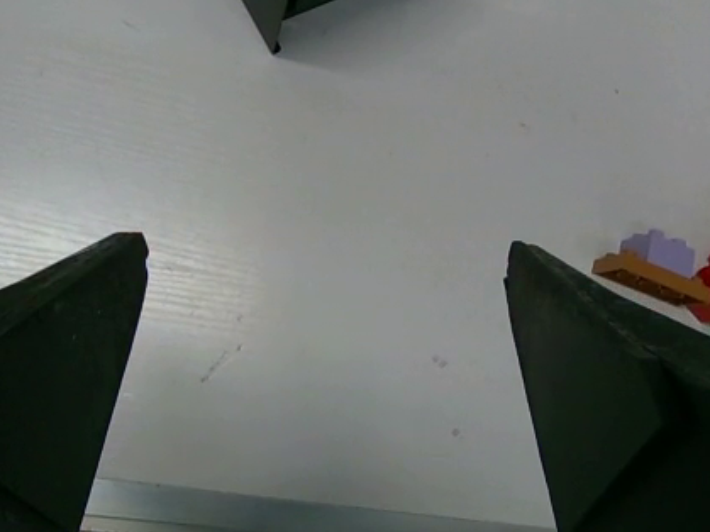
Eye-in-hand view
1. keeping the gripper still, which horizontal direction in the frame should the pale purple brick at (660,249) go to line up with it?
left
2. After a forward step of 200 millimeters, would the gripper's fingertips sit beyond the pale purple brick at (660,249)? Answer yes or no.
yes
